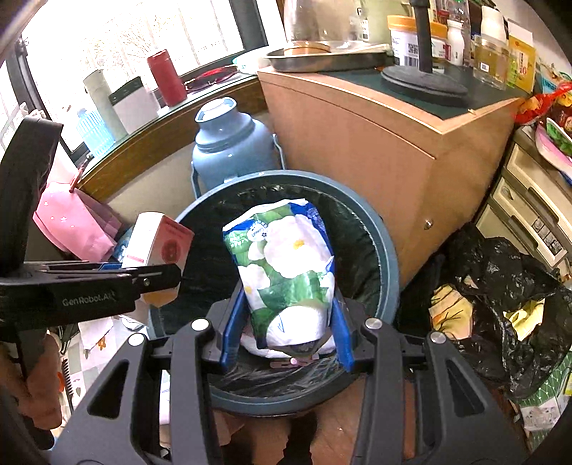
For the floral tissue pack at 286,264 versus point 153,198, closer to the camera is the floral tissue pack at 286,264.
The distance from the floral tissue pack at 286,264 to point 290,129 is 35.8 cm.
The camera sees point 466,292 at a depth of 31.6 cm.
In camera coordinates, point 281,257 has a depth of 10.8 cm.
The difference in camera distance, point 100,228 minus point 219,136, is 5.7 cm.
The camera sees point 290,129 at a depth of 39.6 cm.
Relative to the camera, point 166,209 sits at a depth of 53.7 cm.
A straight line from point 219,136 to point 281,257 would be 27.3 cm long.
